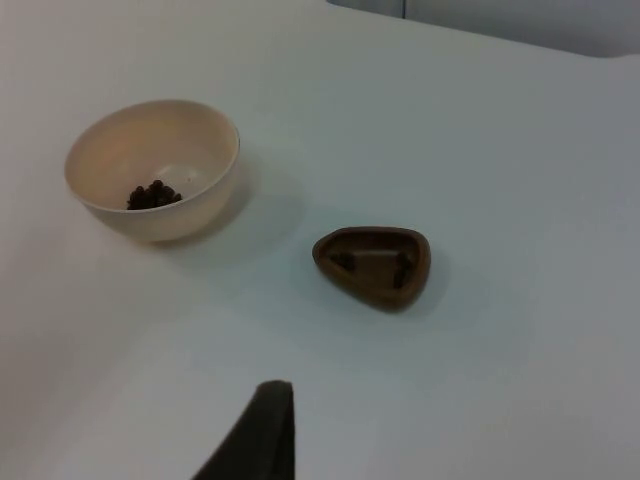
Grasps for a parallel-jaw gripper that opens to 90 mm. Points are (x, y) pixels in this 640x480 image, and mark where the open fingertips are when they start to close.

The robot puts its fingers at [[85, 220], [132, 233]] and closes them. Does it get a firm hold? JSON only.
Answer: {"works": false, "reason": "too_narrow"}

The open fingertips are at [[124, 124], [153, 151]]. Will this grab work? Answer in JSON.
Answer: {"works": true}

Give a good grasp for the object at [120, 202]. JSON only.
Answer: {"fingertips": [[69, 215], [172, 183]]}

